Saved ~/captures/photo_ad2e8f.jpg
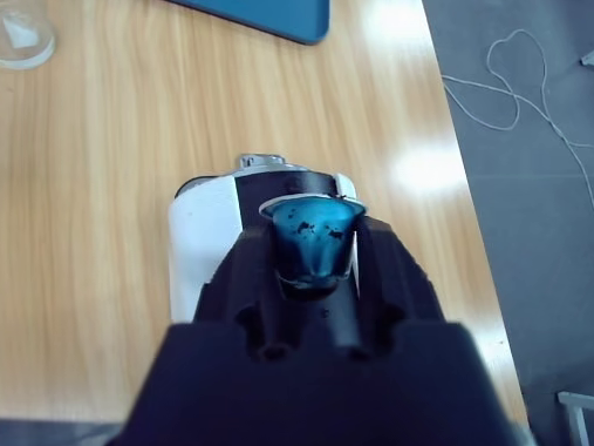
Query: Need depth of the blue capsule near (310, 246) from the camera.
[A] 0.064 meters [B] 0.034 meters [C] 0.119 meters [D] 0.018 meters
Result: C
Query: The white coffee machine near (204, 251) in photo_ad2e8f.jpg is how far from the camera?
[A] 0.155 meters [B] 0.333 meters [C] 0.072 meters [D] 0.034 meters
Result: A
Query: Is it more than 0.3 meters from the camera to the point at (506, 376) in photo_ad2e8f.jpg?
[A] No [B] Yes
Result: B
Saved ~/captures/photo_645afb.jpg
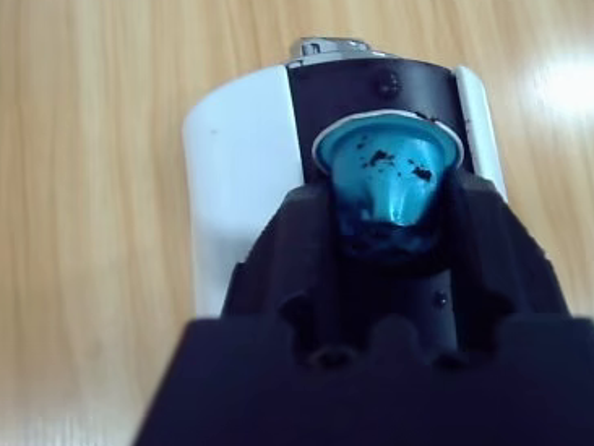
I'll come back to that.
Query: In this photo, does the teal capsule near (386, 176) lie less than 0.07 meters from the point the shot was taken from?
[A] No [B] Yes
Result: A
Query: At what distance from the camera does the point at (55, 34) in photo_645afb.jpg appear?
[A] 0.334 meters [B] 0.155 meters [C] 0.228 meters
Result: A
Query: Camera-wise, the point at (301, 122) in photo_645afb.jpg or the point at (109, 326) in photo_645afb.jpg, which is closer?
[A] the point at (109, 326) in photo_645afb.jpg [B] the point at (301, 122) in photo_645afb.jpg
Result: B
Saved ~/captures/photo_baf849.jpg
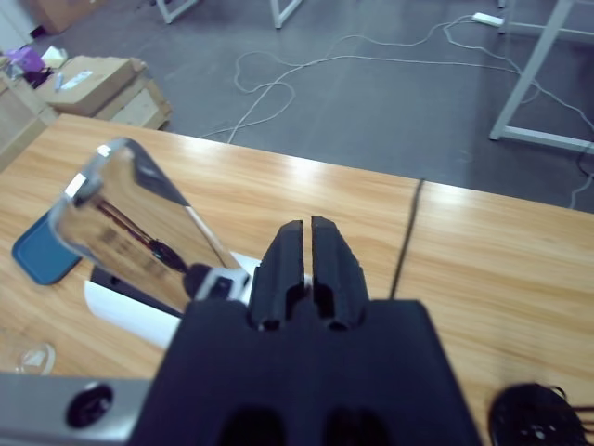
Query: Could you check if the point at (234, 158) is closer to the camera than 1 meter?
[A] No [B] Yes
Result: B
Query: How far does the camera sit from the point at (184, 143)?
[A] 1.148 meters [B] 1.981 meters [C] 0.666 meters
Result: C
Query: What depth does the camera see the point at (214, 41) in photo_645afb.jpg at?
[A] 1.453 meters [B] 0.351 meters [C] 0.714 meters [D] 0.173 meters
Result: B
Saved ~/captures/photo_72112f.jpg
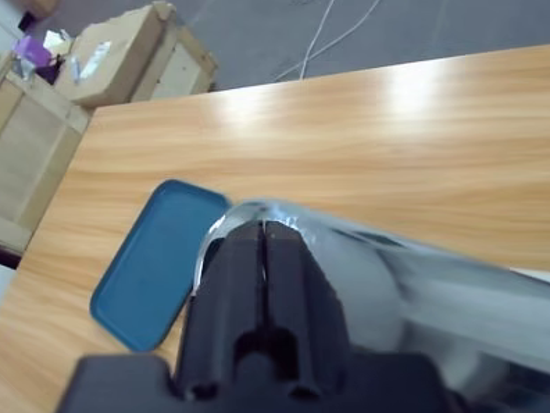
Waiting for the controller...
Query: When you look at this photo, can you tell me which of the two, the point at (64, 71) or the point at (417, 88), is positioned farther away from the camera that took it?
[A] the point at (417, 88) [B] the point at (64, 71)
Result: B
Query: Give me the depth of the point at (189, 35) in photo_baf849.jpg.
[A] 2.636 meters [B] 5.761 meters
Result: A
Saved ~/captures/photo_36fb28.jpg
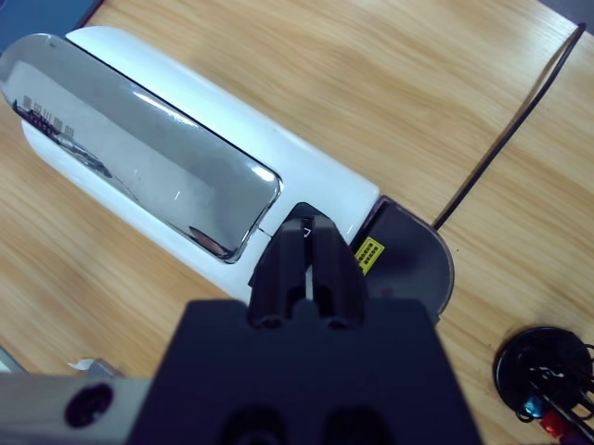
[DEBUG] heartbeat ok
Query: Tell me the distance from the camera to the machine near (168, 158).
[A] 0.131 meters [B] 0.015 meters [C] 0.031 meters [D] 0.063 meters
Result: A
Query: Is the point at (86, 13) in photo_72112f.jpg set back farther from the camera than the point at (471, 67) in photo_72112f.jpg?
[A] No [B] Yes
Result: B
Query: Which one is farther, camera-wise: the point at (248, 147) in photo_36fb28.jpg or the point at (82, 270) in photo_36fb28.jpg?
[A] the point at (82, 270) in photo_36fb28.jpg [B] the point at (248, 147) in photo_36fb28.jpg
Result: A
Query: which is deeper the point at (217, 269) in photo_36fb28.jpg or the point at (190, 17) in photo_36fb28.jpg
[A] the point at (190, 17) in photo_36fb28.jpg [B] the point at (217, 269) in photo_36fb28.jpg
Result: A
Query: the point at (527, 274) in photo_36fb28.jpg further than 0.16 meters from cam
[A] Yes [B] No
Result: A
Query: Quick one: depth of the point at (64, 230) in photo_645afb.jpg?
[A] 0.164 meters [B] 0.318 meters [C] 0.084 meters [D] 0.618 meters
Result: B
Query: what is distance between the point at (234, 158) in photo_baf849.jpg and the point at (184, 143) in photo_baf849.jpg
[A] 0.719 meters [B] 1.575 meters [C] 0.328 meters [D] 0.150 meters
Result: D
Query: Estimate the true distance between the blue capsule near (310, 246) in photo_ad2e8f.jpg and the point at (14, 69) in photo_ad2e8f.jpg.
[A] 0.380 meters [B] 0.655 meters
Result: A
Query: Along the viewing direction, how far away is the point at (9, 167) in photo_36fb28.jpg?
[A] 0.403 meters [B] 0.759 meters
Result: A
